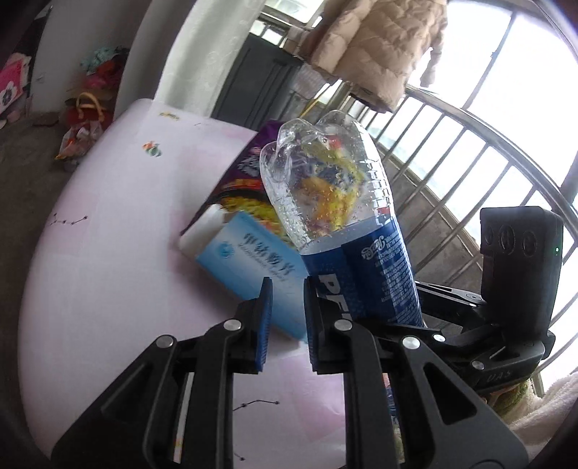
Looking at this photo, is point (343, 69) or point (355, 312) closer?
point (355, 312)

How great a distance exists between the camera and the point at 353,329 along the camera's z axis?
0.249ft

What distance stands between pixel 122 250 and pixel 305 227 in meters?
0.196

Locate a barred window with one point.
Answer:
[470, 151]

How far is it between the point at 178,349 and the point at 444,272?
39.08 inches

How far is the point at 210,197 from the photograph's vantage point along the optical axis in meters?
0.244

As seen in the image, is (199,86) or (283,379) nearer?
(283,379)

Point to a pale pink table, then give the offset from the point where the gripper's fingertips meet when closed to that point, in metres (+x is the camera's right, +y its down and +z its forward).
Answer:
(108, 223), offset (-0.205, -0.041, 0.057)

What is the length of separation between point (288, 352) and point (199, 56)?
97.1 cm

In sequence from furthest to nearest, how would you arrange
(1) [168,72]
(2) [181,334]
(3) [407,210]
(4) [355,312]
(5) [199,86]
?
(3) [407,210], (5) [199,86], (1) [168,72], (2) [181,334], (4) [355,312]

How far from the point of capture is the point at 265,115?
3.288ft

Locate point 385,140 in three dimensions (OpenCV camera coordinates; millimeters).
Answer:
(560, -526, 1146)

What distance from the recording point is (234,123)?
38.51 inches

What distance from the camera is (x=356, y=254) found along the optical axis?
10.5 centimetres

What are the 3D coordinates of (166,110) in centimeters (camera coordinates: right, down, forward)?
(-32.6, -31.2, 45.4)

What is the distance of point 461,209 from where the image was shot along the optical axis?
725 mm

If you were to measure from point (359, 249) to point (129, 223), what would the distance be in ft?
0.798

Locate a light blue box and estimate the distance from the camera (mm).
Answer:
[253,266], 206 mm

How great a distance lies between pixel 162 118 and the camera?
1.365ft

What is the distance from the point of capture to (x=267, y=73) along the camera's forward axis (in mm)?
855
